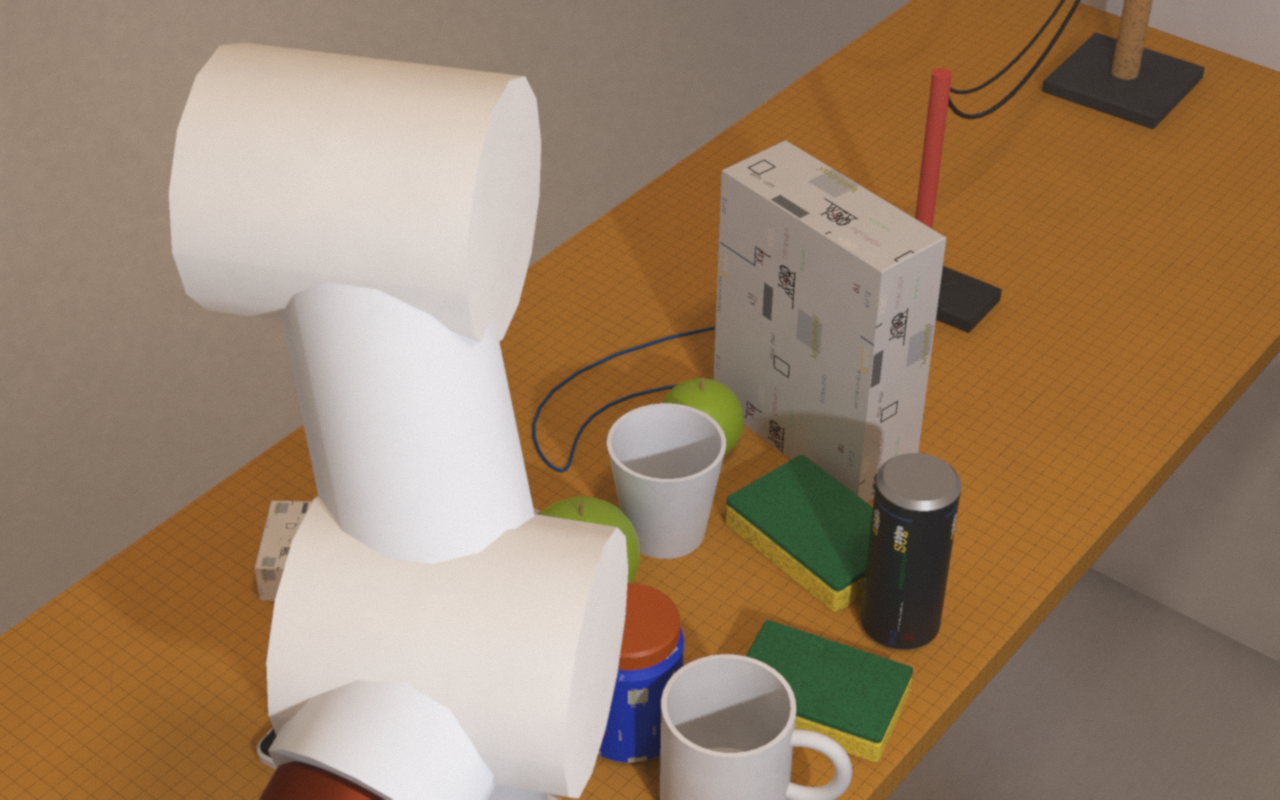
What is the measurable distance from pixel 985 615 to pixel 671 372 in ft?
1.083

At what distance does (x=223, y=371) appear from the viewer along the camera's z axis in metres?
2.629

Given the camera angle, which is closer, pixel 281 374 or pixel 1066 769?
pixel 1066 769

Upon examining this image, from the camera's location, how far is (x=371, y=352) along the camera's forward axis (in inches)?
27.16

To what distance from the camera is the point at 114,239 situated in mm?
2862

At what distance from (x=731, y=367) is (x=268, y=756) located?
0.450 meters

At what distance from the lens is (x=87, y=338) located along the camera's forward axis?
2.682 m

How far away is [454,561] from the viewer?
0.692 m

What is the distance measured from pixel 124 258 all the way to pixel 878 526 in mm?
1858

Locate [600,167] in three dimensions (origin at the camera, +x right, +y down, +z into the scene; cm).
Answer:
(-6.1, -36.1, 301.6)

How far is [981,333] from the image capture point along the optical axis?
5.059 ft

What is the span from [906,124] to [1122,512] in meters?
0.521

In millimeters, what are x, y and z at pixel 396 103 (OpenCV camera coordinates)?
(-85, -104, 683)

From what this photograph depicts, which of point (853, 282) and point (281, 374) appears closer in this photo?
point (853, 282)

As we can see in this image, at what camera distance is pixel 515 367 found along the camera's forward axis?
59.28 inches

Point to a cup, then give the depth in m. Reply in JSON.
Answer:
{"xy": [666, 454], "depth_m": 1.363}

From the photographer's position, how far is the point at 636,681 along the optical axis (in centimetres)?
115.4

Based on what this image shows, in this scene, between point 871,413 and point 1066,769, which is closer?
point 871,413
